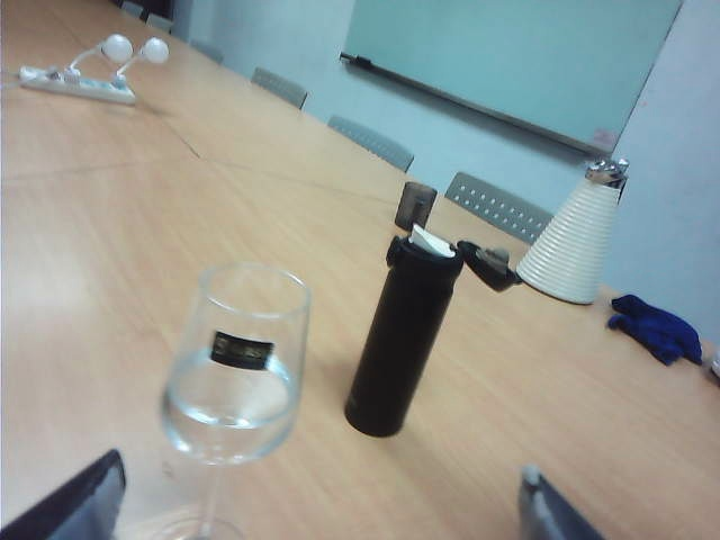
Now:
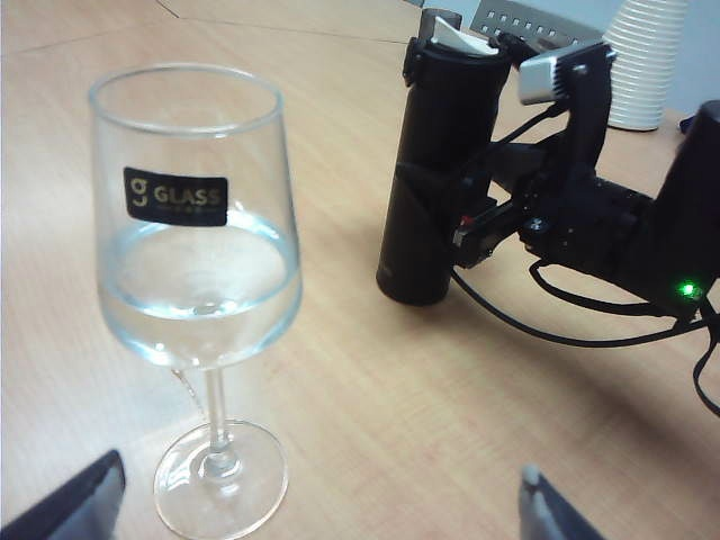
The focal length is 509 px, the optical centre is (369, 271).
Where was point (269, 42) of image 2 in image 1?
[274, 188]
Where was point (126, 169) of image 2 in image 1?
[217, 332]
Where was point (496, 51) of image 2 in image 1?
[454, 253]
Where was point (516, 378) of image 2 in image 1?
[449, 509]
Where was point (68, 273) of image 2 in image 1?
[86, 375]
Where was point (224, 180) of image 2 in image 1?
[272, 344]
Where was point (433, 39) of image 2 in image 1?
[410, 240]
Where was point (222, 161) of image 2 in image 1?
[272, 333]
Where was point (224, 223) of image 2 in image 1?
[261, 368]
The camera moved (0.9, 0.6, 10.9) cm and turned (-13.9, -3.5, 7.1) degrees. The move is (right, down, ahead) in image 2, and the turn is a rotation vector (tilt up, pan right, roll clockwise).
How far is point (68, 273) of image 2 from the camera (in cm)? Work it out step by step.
Same point in image 1: (86, 375)
Lens distortion: small
Without the rotation = (86, 375) rotated by (13.9, 3.5, -7.1) degrees = (139, 279)
Disparity in x = 139 − 68 = 71 px
Pixels from centre = 139 − 369 = -230 px
Depth = (focal length × move right − pixels from centre × move ahead) ÷ disparity = (509 × 0.9 − (-230) × 10.9) ÷ 71 = (458.1 − (-2507)) ÷ 71 = 2965.1 ÷ 71 = 41.8 cm
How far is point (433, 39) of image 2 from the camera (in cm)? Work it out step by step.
Same point in image 1: (410, 240)
Lens distortion: small
Without the rotation = (410, 240) rotated by (13.9, 3.5, -7.1) degrees = (432, 104)
Disparity in y = 104 − 39 = 65 px
Pixels from centre = 104 − 271 = -167 px
Depth = (focal length × move down − pixels from centre × move ahead) ÷ disparity = (509 × 0.6 − (-167) × 10.9) ÷ 65 = (305.4 − (-1820.3)) ÷ 65 = 2125.7 ÷ 65 = 32.7 cm
